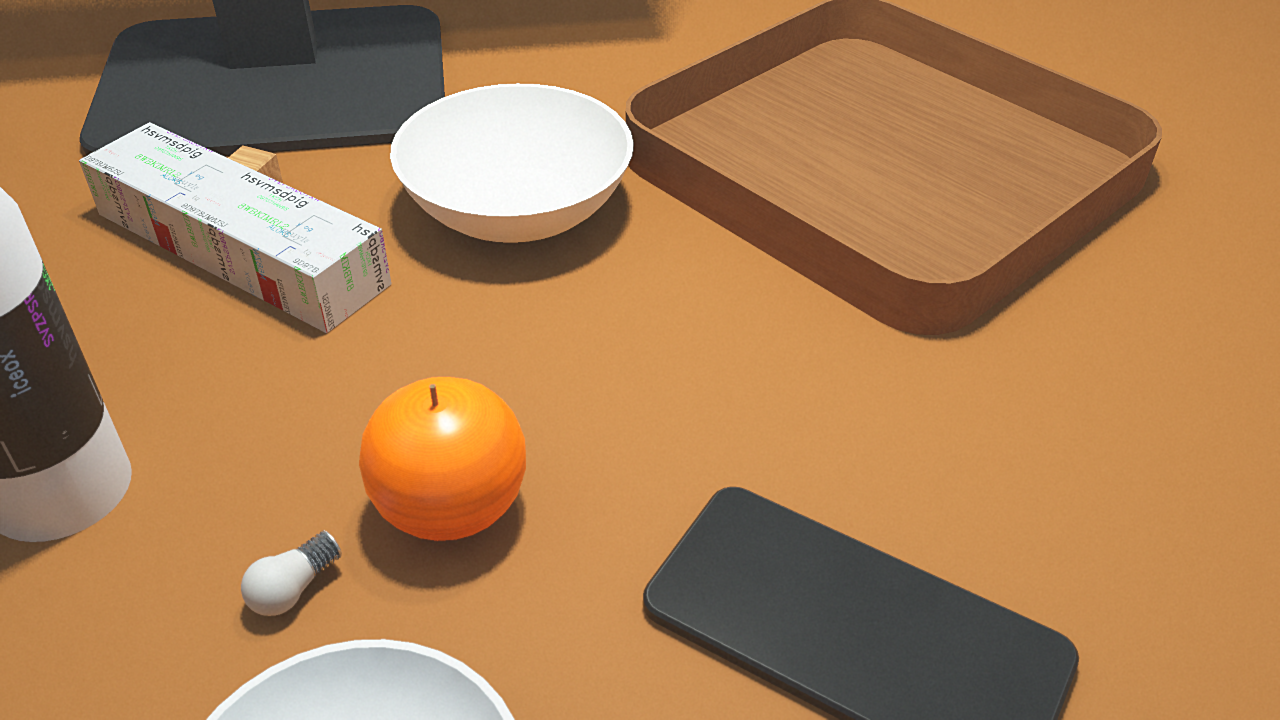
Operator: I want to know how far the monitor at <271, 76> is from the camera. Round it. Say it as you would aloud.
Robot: seventy-five centimetres
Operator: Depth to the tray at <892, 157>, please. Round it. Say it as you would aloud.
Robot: seventy centimetres
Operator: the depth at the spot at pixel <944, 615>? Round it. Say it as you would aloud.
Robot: forty-five centimetres
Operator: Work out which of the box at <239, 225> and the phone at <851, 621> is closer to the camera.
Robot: the phone
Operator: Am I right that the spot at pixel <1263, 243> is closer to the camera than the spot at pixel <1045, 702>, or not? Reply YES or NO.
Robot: NO
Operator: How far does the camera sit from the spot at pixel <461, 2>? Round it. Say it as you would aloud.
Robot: eighty-five centimetres
